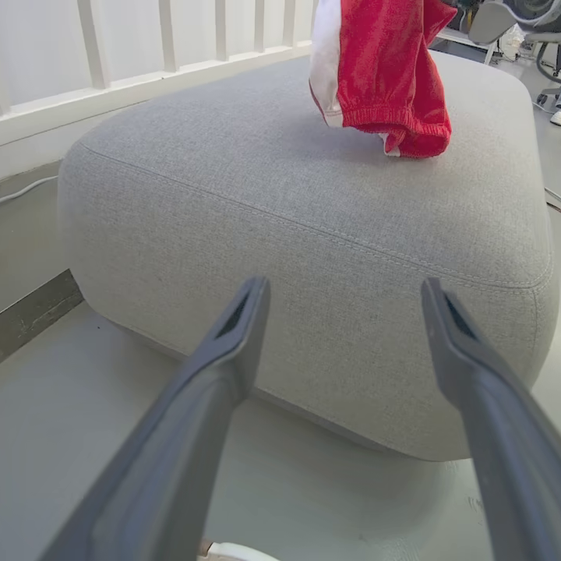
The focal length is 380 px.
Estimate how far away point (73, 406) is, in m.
0.48
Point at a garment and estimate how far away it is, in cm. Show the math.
Position in the image: (375, 86)
Endpoints: (309, 74), (439, 79)
Size in the image = sqrt((439 - 309)**2 + (79 - 74)**2) = 130 px
Real size ~ 11.7 cm
Depth = focal length * real size / size in the image = 380 * 11.7 / 130 = 34.2 cm
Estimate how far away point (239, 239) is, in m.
0.33
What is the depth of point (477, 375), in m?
0.08
